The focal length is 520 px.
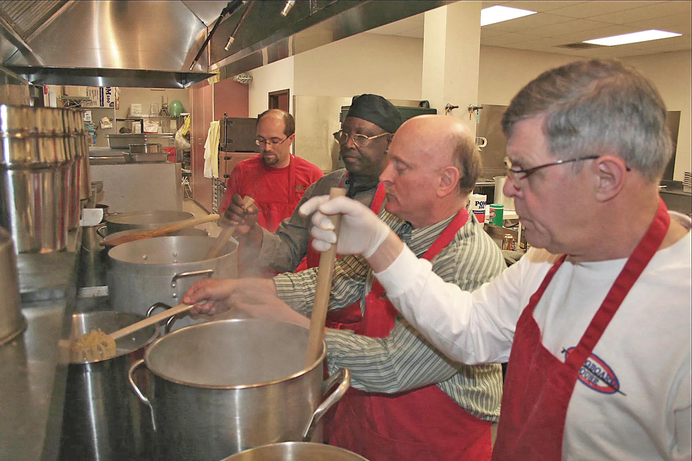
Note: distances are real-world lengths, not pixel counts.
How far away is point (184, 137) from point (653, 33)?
35.6ft

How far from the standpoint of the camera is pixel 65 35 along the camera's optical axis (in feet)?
6.56

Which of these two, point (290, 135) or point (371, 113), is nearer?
point (371, 113)

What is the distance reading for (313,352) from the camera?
1035mm

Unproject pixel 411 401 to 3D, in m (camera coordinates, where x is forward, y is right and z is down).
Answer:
(1.42, 0.18, 0.47)

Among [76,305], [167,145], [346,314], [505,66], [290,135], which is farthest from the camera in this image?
[167,145]

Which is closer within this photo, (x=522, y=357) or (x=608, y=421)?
(x=608, y=421)

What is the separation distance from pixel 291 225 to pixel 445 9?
8.93 ft

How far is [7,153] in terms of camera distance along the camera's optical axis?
98cm

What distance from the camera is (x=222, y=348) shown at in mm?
1228

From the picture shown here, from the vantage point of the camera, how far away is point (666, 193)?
0.88 metres

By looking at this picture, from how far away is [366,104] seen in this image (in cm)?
229

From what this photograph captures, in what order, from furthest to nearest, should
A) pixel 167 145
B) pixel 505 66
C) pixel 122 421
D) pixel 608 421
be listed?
pixel 167 145 > pixel 505 66 > pixel 122 421 > pixel 608 421

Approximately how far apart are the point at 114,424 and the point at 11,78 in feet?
5.53

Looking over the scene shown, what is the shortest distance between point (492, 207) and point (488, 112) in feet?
4.99

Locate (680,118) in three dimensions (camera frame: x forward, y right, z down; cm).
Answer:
(75, 49, -16)

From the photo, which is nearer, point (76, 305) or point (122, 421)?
point (122, 421)

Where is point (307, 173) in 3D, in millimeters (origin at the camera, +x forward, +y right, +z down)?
(3637, -270, -405)

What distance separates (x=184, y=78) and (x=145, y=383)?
1.87 m

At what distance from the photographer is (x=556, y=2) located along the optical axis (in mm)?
765

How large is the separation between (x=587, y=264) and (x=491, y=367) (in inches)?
25.7

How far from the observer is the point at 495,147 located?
515 centimetres

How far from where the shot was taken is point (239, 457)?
789 millimetres
